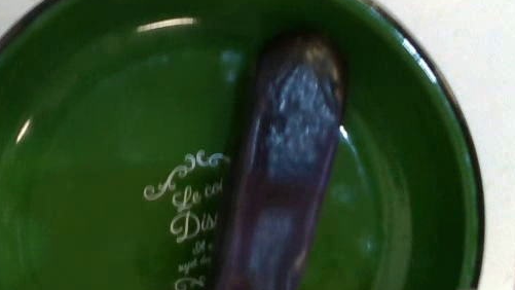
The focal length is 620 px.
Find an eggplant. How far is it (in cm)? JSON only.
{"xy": [277, 212], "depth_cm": 25.2}
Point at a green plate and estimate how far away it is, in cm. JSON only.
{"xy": [67, 212], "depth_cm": 28.1}
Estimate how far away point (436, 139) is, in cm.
26.2
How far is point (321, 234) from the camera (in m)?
0.284
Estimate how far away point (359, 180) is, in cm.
28.4
